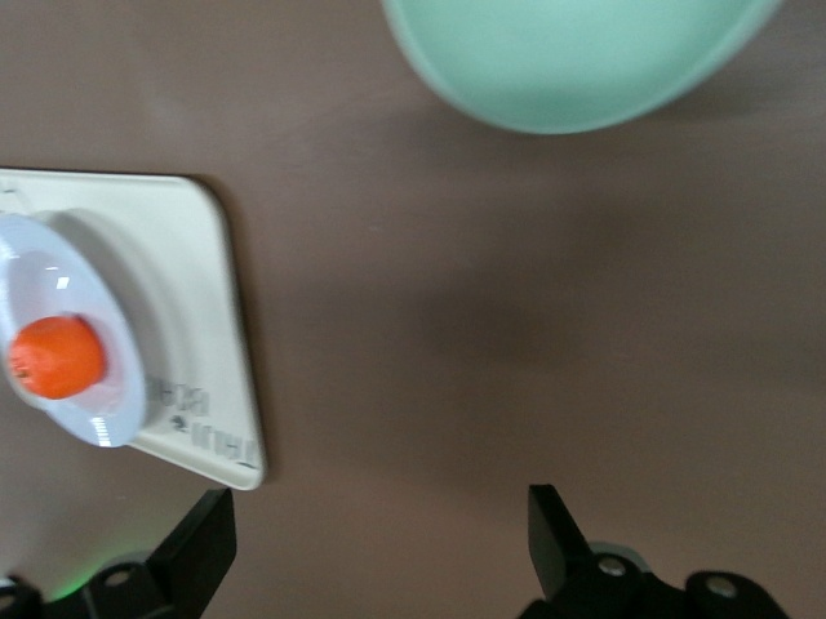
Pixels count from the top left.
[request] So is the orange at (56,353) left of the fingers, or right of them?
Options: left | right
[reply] left
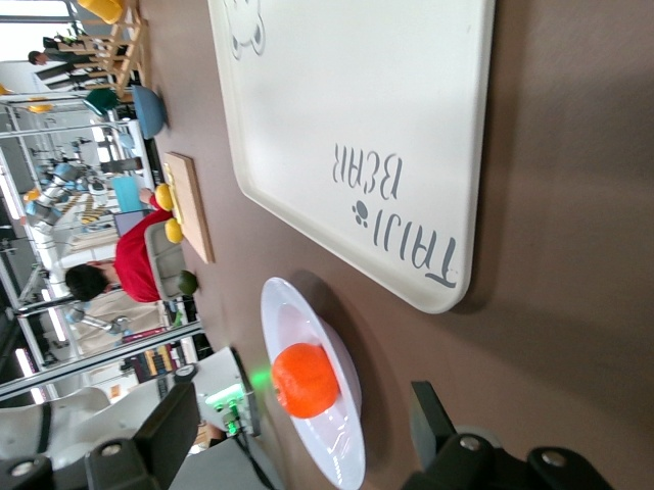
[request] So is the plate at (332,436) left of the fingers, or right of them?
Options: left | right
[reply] right
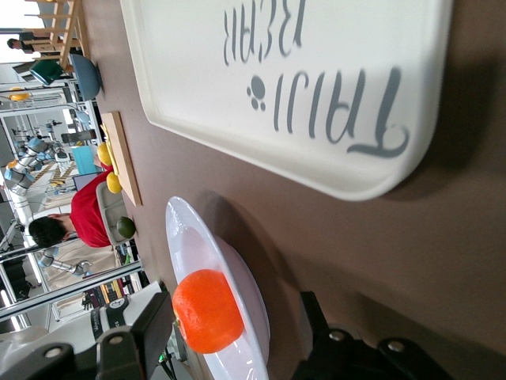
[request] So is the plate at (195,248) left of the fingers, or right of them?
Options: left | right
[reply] left
